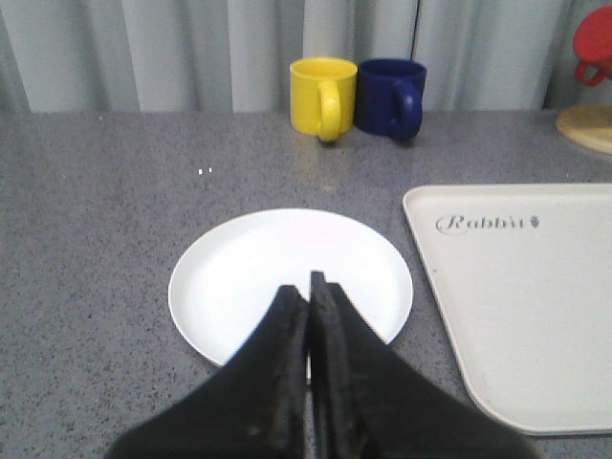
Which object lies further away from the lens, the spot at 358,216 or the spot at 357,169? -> the spot at 357,169
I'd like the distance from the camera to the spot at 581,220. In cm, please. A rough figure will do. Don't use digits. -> forty-six centimetres
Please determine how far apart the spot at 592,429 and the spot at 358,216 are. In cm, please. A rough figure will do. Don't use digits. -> twenty-six centimetres
